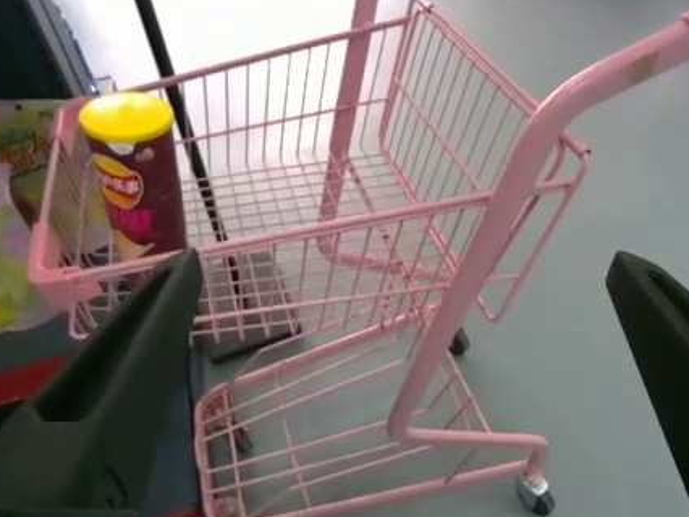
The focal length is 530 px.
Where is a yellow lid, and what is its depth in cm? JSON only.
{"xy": [125, 117], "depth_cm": 40.8}
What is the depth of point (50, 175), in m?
0.515
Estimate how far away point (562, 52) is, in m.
2.199
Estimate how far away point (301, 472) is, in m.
1.008
